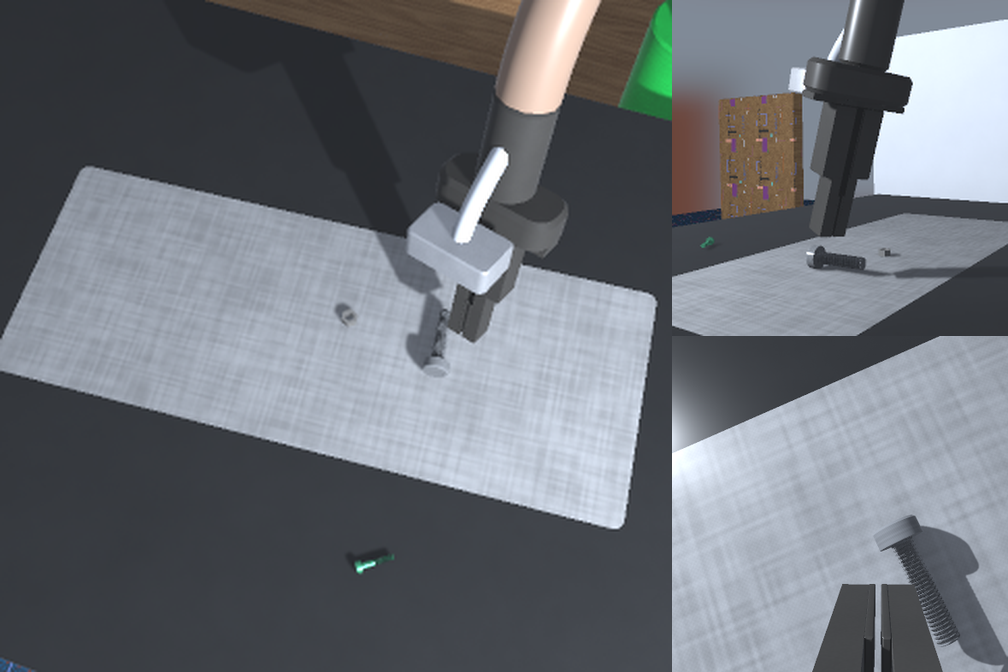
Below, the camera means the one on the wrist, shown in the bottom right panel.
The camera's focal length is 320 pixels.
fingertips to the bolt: right by 2 centimetres / up by 0 centimetres / forward by 3 centimetres
